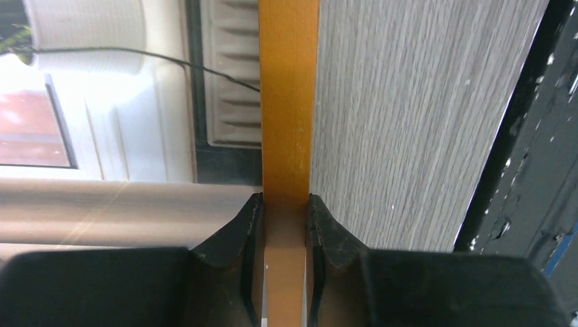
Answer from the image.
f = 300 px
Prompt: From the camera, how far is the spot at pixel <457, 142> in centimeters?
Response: 15.5

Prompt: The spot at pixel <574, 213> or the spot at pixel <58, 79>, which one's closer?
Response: spot at pixel <58, 79>

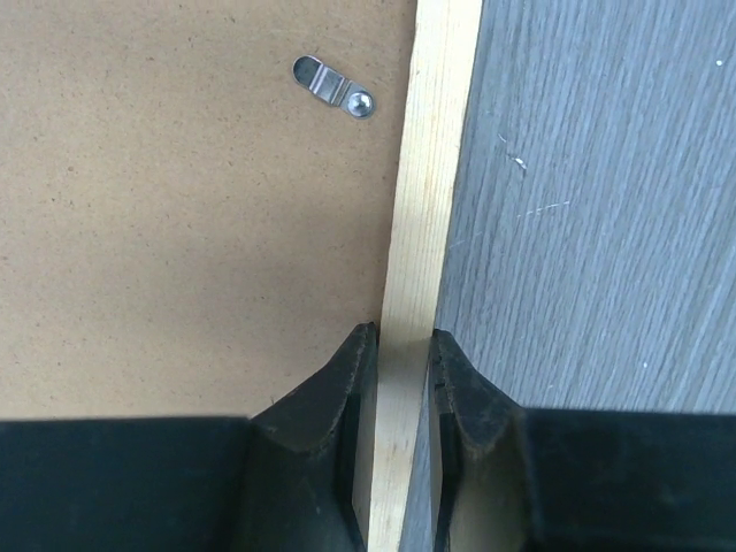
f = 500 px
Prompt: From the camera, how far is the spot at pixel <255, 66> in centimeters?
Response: 16.2

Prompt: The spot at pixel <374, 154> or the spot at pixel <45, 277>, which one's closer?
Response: spot at pixel <374, 154>

